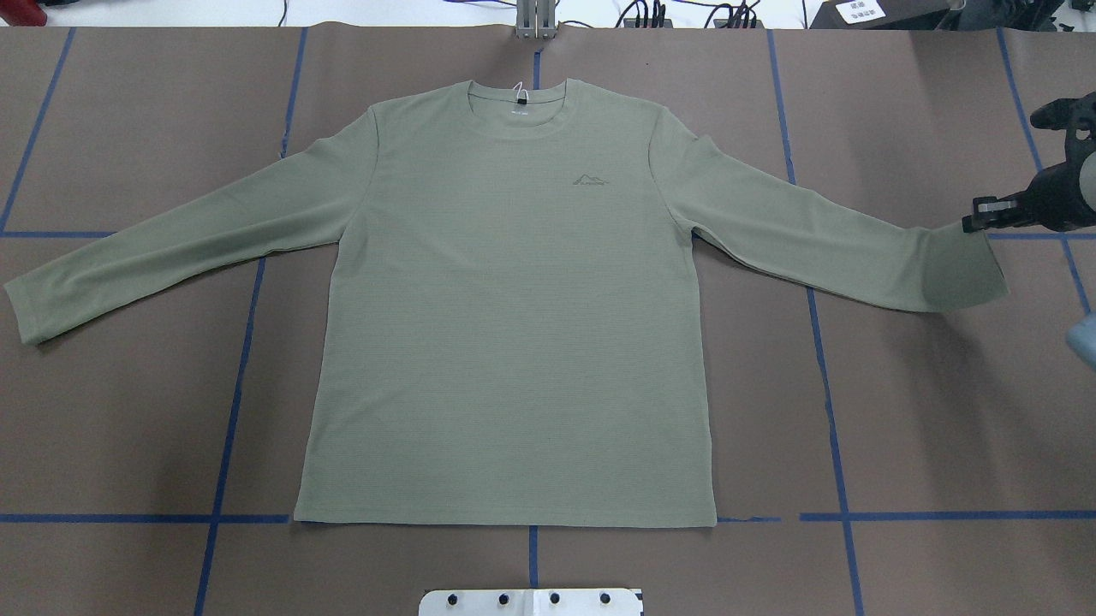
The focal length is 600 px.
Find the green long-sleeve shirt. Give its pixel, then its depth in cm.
(510, 331), 84.5 cm
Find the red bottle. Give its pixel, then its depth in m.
(16, 13), 1.118 m
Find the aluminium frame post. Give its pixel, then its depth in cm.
(535, 20), 99.1 cm
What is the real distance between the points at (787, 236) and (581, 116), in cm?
37.4
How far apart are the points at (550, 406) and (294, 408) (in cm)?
34.3
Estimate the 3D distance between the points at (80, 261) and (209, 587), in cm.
50.6
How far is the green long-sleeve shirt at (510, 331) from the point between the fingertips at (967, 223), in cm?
62.5
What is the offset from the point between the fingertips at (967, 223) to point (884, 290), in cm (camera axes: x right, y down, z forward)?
-6.9, 8.6, 7.5
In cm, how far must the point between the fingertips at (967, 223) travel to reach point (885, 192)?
16.2
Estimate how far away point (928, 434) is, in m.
0.798
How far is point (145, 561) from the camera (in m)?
0.732
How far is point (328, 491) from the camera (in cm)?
76.1
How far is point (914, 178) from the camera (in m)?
0.939
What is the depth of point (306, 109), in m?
0.971
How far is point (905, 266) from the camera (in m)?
0.881
